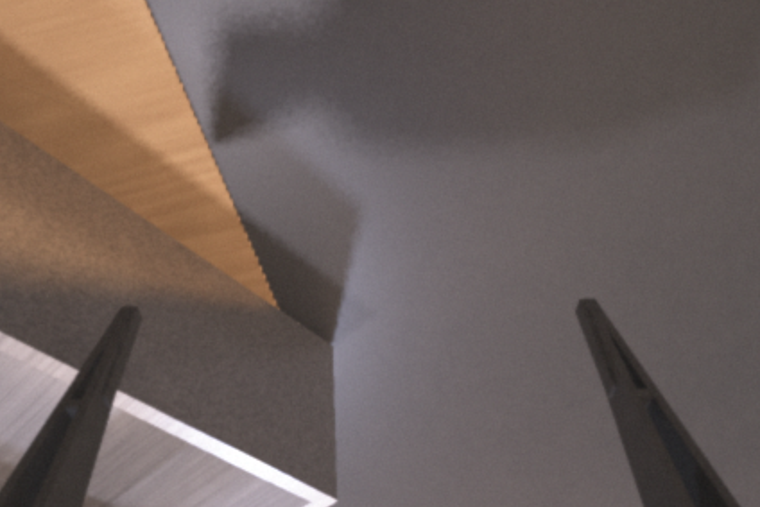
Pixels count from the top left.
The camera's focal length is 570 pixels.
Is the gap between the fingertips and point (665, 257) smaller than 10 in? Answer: Yes.
